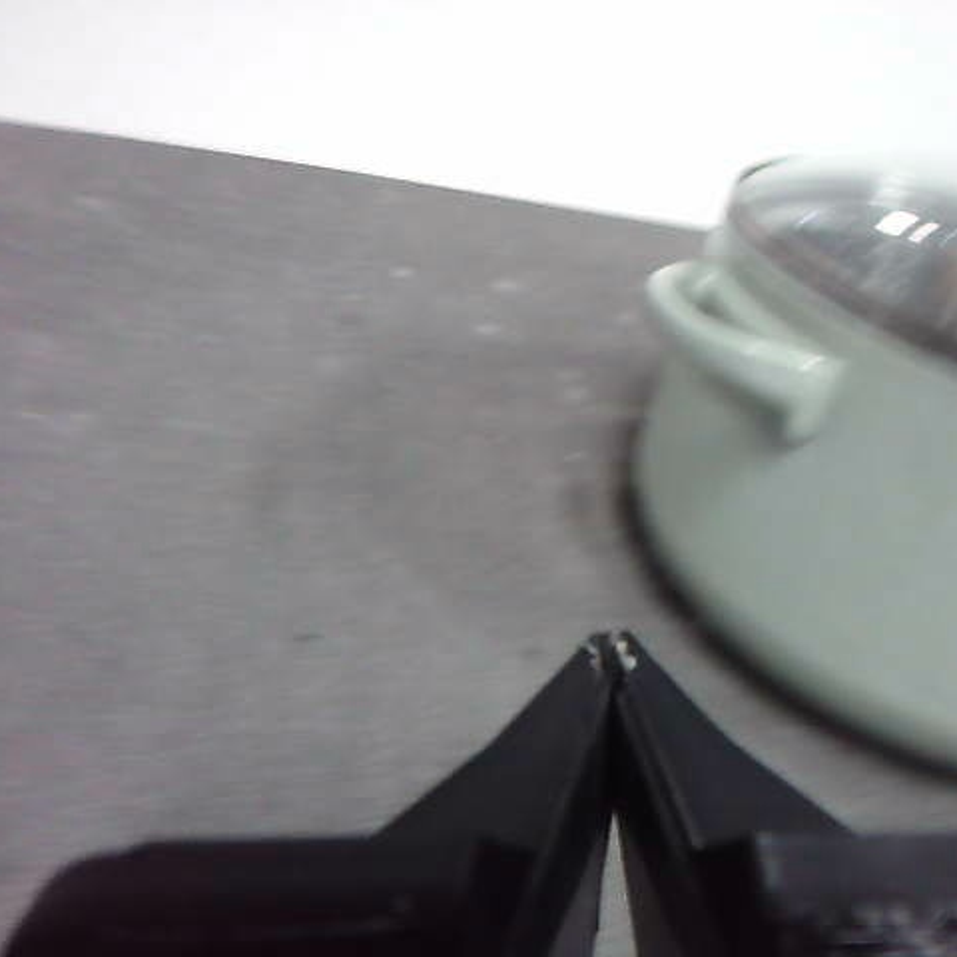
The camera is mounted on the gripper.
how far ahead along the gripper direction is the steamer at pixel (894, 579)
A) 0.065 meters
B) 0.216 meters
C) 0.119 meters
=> C)
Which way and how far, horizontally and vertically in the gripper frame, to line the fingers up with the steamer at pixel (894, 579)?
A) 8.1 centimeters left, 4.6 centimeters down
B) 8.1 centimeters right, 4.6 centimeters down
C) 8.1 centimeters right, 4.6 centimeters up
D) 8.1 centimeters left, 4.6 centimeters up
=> B)
